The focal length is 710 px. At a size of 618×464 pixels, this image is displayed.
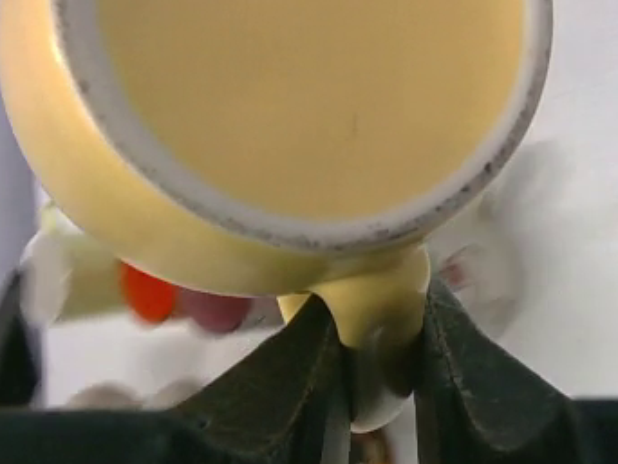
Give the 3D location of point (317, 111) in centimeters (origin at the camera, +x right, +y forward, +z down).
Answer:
(0.1, 9.4, -1.6)

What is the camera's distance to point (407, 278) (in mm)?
112

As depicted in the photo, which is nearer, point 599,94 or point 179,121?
point 179,121

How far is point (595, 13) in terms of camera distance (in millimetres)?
412

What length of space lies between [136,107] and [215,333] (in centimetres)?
42.0

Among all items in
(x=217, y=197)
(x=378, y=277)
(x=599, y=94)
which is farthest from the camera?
(x=599, y=94)

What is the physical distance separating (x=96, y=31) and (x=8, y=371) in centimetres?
25.8

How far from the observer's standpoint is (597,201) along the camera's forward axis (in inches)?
16.32

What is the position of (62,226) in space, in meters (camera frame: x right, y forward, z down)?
(-0.218, 0.666, -0.006)

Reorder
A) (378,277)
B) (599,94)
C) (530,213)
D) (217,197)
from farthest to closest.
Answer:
(530,213) > (599,94) > (378,277) > (217,197)

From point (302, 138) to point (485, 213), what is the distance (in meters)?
0.383

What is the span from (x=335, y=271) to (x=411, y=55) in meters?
0.032

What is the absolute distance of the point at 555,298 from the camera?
435 mm

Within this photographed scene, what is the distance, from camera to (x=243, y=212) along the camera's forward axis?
9.0 centimetres

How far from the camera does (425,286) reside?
0.116 m

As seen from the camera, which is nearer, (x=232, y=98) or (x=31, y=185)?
(x=232, y=98)

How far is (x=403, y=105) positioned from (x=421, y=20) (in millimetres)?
13

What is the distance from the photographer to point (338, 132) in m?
0.094

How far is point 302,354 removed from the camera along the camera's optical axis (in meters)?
0.097

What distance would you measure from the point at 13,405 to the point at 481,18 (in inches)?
11.45

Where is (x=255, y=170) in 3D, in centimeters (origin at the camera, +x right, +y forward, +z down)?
(-0.6, 9.1, -0.8)

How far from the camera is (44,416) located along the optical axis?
0.117ft

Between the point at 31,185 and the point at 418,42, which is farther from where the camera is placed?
the point at 31,185
